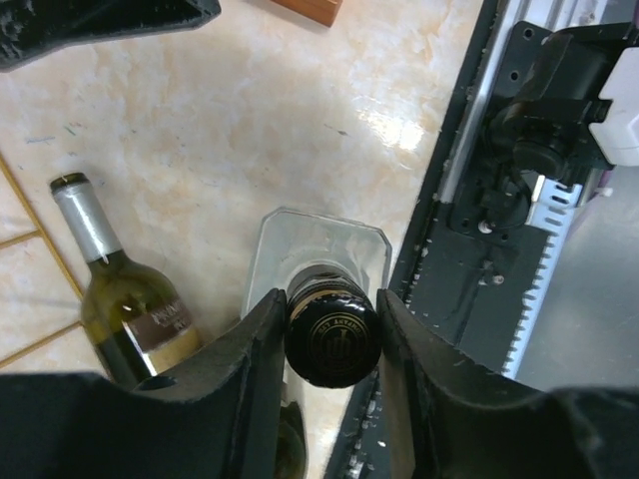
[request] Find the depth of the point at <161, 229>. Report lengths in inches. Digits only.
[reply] 15.3
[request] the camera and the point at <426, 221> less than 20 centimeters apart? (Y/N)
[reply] N
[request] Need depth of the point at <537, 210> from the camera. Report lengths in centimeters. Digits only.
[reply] 40.4
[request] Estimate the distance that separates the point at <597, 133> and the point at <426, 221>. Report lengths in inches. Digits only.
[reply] 6.9
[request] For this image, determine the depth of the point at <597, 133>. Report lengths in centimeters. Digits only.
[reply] 24.6
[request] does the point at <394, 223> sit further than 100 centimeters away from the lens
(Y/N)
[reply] N
